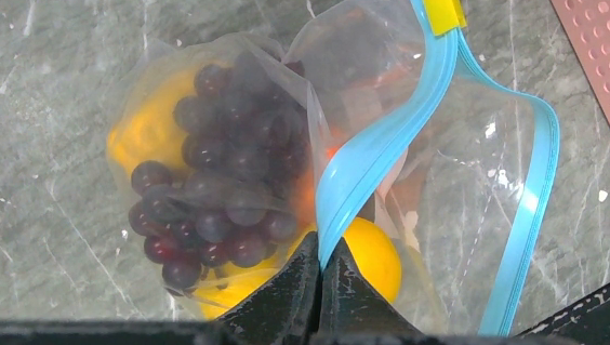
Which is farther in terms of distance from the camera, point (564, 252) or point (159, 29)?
point (564, 252)

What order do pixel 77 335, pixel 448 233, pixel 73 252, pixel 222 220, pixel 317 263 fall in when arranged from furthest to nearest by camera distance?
pixel 448 233 → pixel 73 252 → pixel 222 220 → pixel 317 263 → pixel 77 335

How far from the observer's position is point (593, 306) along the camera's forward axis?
14.83 inches

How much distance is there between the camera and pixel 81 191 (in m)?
0.344

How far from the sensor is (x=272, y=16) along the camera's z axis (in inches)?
14.16

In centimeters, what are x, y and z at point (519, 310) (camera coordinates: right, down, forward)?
(18.0, 11.6, 37.1)

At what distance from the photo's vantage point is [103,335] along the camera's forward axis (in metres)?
0.035

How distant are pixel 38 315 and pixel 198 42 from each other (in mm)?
224

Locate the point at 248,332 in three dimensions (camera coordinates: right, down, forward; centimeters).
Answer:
(-0.9, 2.6, 7.5)

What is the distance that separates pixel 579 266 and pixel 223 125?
1.059ft

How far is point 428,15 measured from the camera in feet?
0.499

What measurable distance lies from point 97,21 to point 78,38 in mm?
18

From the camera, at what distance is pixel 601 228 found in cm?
38.0

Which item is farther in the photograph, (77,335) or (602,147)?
(602,147)

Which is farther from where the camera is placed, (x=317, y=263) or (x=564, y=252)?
(x=564, y=252)

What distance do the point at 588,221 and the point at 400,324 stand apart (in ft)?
1.242

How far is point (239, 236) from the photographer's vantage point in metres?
0.252

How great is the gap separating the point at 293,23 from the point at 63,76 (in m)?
0.168

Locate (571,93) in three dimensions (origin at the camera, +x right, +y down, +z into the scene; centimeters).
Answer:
(22.8, -6.8, 38.1)

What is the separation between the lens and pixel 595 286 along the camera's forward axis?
0.378 m

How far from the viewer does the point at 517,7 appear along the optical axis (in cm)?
37.8

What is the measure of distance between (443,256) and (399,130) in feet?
0.874

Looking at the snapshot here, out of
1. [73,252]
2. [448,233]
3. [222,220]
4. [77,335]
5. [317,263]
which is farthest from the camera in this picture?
[448,233]
